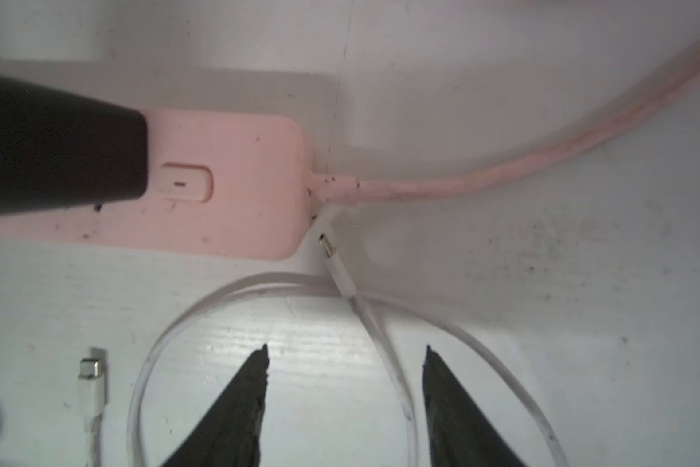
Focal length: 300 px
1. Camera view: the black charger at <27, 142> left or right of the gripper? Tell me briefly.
Left, that's it.
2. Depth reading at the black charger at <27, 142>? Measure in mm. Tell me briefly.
Approximately 60 mm.
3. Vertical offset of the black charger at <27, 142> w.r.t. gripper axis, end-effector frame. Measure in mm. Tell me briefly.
Should be 71 mm up.
